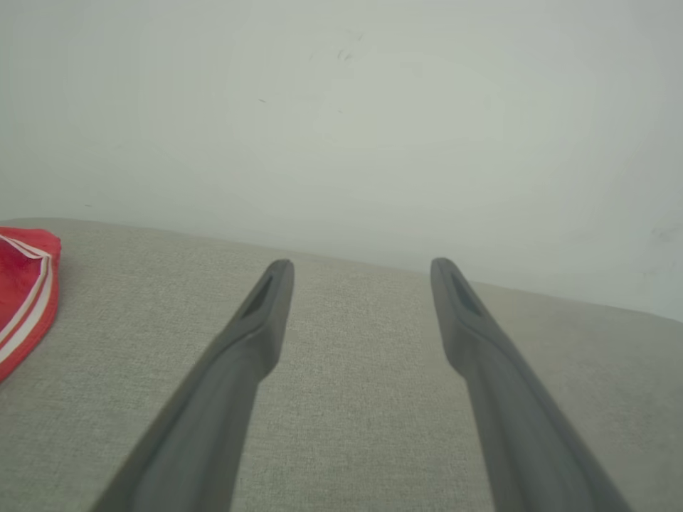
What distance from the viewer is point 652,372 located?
37.9cm

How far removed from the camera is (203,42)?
489 millimetres

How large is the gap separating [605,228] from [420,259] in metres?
0.379

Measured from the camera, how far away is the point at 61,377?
0.250 meters

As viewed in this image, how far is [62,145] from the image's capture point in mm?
552

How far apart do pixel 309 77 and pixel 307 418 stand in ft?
1.508

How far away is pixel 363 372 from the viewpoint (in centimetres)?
29.9

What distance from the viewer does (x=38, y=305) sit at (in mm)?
283

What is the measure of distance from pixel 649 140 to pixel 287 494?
770mm

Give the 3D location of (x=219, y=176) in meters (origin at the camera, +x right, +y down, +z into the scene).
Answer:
(-0.196, -0.130, 0.579)

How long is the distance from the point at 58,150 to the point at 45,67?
0.118m

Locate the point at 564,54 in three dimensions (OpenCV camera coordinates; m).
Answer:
(0.348, -0.318, 0.497)

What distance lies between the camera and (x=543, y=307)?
46.7 centimetres

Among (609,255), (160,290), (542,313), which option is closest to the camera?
(160,290)

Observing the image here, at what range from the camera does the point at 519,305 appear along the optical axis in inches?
18.08

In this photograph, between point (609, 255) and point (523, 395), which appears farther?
point (609, 255)

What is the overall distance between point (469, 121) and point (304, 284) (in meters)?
0.381

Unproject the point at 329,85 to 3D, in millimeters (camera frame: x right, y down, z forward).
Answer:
(-19, -256, 517)

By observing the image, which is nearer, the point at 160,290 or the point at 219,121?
the point at 160,290

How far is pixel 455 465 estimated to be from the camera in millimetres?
242

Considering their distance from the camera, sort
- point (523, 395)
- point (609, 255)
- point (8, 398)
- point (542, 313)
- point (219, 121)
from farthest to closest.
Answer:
point (609, 255)
point (219, 121)
point (542, 313)
point (8, 398)
point (523, 395)

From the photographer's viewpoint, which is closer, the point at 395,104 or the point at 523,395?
the point at 523,395
